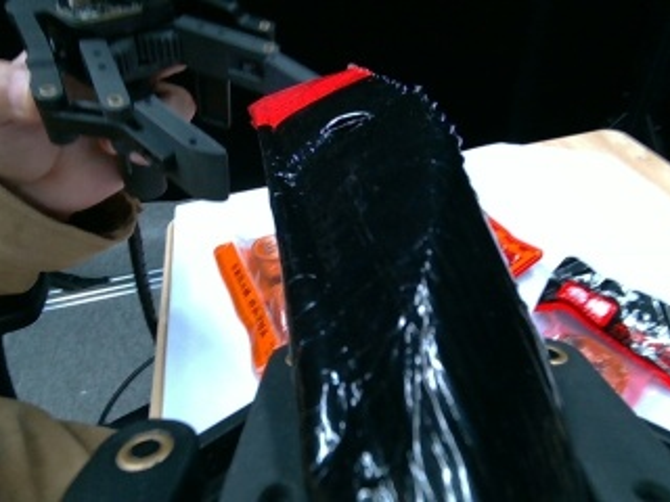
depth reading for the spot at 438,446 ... 0.051 m
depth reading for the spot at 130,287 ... 1.402 m
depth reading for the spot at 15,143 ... 0.242 m
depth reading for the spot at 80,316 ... 1.336 m
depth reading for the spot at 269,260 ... 0.401 m
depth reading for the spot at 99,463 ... 0.065 m
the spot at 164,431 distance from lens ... 0.069 m
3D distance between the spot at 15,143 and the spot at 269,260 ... 0.202 m
